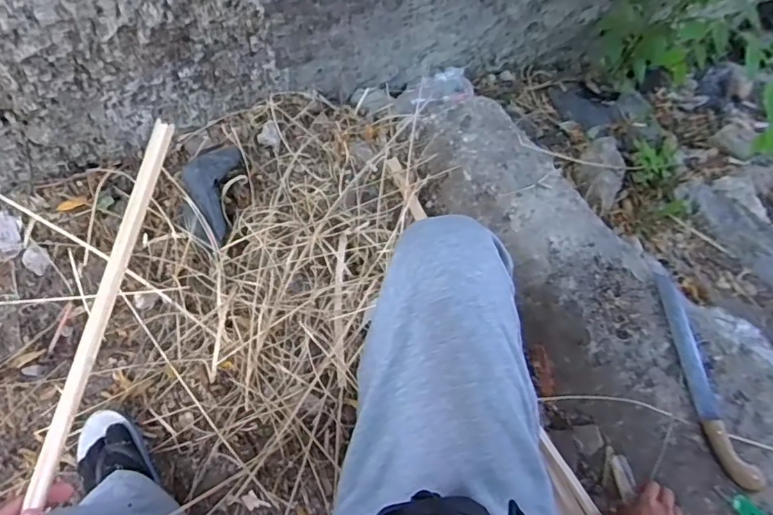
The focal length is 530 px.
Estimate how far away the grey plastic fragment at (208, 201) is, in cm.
95.6
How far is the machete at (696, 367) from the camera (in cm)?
79.2
